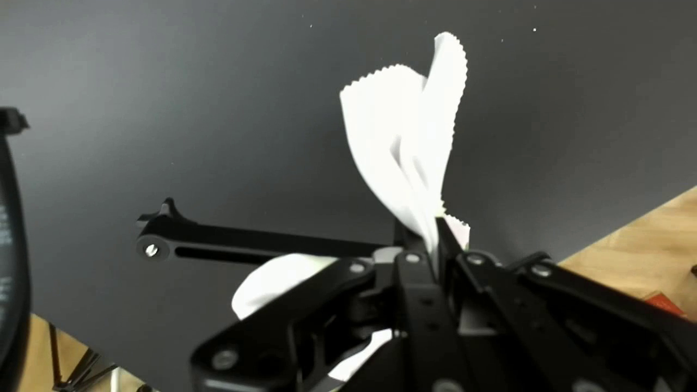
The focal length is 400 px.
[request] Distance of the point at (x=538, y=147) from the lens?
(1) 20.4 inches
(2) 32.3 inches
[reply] 1
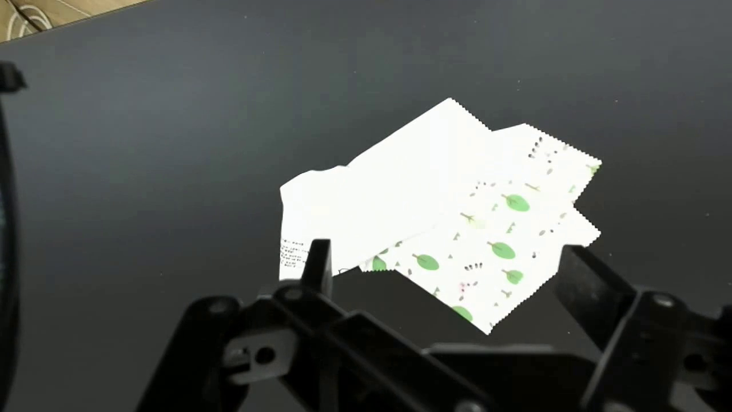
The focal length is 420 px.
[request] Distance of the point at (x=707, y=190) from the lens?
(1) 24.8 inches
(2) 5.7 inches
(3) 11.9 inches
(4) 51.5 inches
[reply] 3
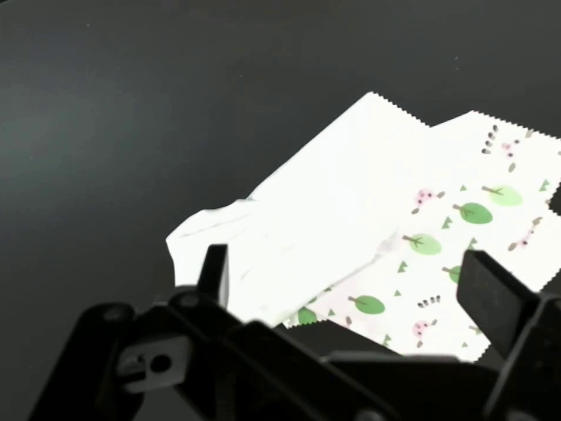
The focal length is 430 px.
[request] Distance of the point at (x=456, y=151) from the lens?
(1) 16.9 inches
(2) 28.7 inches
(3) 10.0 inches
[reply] 3
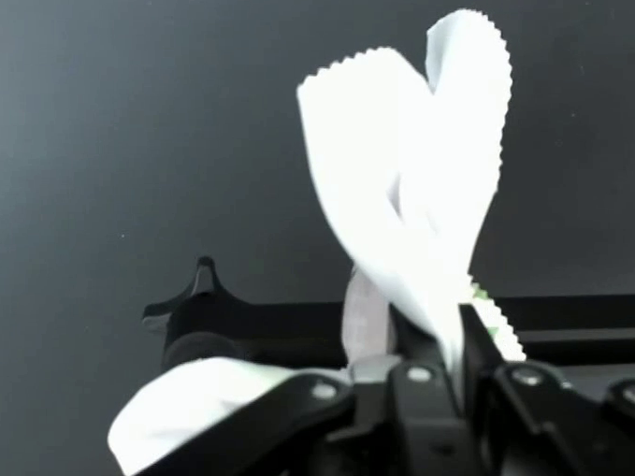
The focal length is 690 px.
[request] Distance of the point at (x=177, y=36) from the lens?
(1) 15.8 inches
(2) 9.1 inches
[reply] 1
